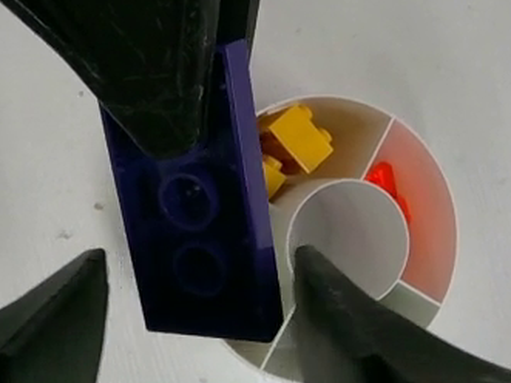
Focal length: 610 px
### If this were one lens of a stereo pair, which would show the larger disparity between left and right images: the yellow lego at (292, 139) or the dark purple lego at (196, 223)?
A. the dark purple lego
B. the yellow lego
A

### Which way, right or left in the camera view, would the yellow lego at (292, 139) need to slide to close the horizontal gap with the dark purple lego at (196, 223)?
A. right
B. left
B

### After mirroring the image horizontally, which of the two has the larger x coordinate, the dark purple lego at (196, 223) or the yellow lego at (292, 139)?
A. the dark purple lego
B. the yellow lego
A

